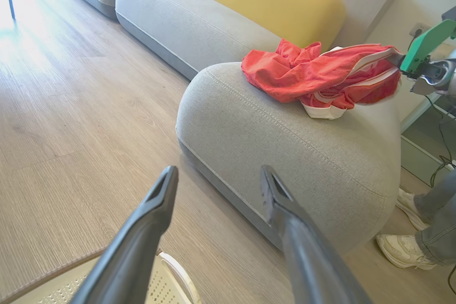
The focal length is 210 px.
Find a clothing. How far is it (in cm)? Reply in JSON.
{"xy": [338, 78], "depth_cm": 40.1}
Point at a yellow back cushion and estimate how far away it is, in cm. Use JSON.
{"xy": [304, 21], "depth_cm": 121.1}
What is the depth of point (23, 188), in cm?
48.8
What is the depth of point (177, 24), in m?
1.04
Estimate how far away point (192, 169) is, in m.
0.72
